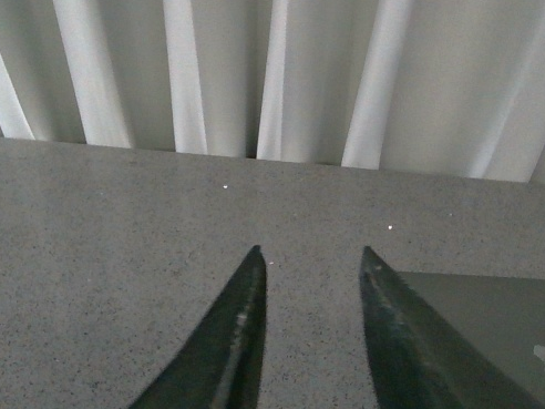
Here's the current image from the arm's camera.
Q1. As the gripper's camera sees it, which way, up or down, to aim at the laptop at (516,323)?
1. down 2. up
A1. 1. down

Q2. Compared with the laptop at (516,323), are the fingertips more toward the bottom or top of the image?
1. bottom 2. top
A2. 2. top

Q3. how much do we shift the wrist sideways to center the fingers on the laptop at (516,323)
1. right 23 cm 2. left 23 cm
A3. 1. right 23 cm

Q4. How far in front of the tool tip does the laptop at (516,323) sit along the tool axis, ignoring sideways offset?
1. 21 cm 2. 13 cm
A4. 1. 21 cm

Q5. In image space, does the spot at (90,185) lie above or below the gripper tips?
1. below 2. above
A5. 2. above

